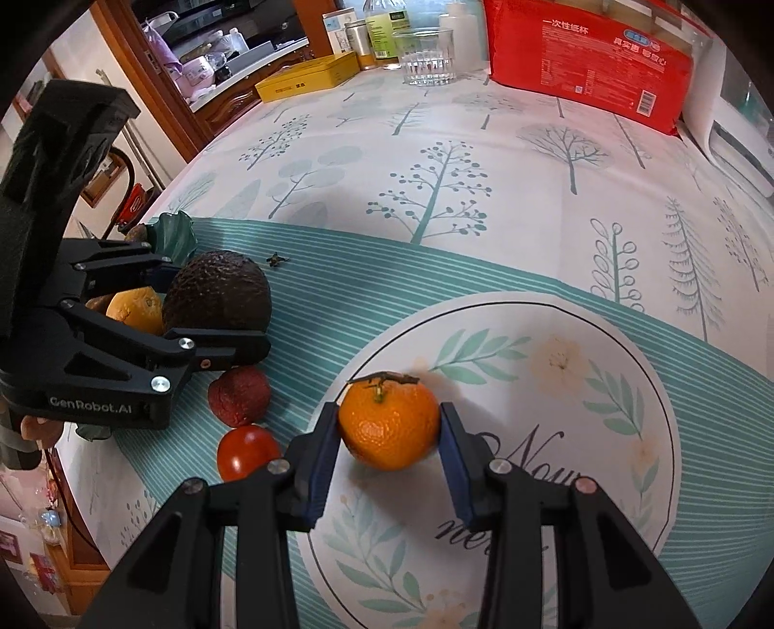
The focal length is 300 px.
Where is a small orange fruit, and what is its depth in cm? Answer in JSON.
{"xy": [388, 413], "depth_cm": 10.0}
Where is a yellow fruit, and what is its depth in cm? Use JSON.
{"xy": [138, 307], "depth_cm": 15.3}
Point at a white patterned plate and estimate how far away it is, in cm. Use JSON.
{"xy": [565, 398], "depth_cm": 11.9}
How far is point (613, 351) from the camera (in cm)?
12.2
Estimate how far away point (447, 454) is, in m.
0.096
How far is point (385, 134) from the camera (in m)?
0.240
